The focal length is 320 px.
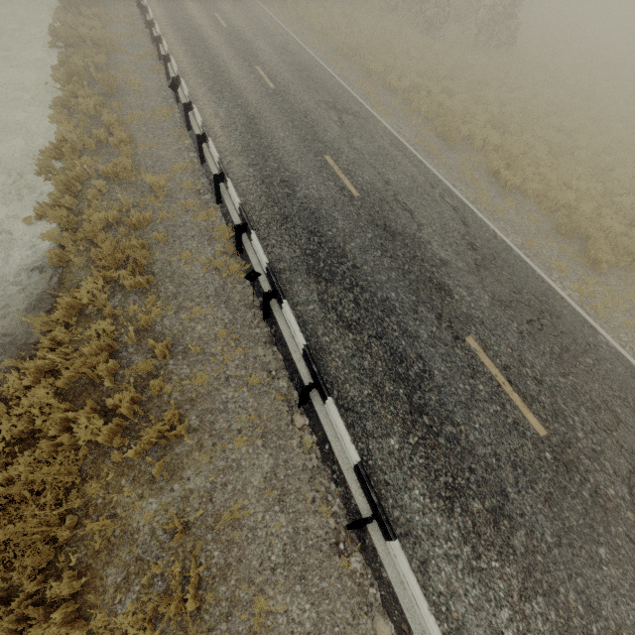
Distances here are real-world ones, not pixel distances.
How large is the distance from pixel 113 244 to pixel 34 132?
7.46 metres

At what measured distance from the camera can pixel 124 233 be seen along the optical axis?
7.63m

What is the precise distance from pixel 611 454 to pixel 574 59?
3055cm

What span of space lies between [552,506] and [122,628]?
20.9 feet

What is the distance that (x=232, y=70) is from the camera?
1341cm

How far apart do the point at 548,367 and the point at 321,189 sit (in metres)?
7.28

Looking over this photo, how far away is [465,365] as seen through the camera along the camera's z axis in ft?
21.2

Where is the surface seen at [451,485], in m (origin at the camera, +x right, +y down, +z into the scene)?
(2.18, 2.73, 5.15)

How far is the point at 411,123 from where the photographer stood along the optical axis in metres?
13.5

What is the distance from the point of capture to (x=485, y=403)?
604 cm

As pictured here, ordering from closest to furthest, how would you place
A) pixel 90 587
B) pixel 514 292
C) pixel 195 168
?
pixel 90 587, pixel 514 292, pixel 195 168

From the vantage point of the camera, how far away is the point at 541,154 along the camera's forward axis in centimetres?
1288

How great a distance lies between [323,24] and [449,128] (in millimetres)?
12620

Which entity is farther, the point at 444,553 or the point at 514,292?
the point at 514,292

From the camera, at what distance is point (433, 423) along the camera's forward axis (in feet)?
18.7

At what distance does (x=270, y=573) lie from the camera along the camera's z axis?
4.39 m

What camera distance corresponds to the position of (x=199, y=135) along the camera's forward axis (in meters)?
8.98

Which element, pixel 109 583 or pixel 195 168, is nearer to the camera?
pixel 109 583

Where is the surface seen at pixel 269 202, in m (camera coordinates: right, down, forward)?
(-1.32, -3.15, 8.73)

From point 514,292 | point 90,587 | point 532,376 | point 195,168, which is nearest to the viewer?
point 90,587

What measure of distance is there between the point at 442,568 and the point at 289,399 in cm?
335

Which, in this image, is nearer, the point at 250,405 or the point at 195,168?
the point at 250,405

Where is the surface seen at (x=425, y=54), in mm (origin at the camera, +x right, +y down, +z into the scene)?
(6447, -15777, 19016)
